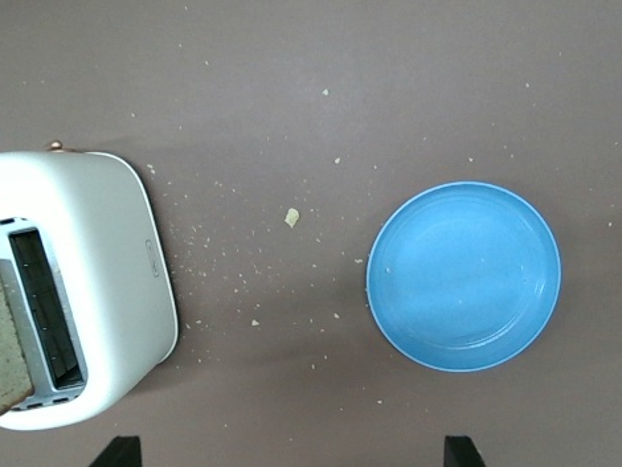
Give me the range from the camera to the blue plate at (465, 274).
53.3 centimeters
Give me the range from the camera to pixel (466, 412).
55.5 centimeters
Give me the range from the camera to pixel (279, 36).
52.3 centimeters
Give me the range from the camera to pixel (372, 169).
53.2 centimeters
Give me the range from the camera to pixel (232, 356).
56.3 centimeters
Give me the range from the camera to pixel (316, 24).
51.9 centimeters
